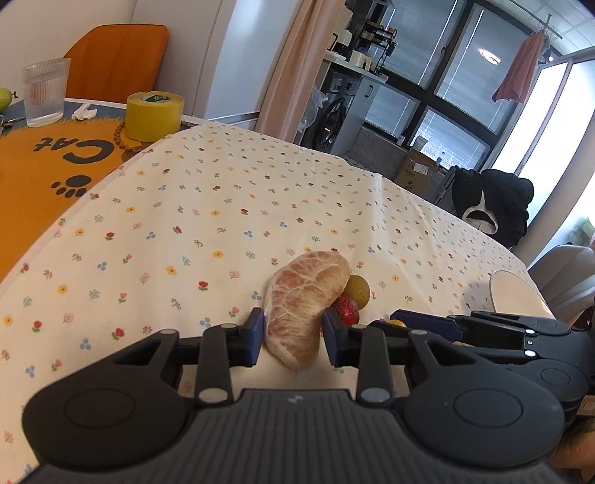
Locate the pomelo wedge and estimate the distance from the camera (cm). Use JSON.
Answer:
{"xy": [302, 305], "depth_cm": 15.5}

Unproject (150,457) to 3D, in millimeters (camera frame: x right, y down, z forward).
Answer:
(-28, 40, 36)

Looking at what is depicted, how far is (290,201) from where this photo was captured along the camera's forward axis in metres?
0.288

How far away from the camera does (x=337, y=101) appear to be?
5.133 ft

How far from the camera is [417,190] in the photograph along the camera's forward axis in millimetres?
2258

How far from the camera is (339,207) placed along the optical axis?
315 mm

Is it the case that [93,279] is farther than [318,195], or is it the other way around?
[318,195]

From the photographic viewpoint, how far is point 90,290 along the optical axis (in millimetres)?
136

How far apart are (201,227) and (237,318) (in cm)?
8.9

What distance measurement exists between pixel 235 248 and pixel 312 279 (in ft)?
0.232

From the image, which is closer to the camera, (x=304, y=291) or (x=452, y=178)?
(x=304, y=291)

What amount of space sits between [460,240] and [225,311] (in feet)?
1.268

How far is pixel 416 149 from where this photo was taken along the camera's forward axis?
2.357m

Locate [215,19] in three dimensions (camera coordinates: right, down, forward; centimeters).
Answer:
(-23.2, -66.6, 56.9)

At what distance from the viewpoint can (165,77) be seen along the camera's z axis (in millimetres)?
714

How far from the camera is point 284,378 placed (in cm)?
14.8

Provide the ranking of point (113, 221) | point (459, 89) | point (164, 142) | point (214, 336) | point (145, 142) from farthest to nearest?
point (459, 89) → point (145, 142) → point (164, 142) → point (113, 221) → point (214, 336)

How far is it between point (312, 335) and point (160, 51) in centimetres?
91.0
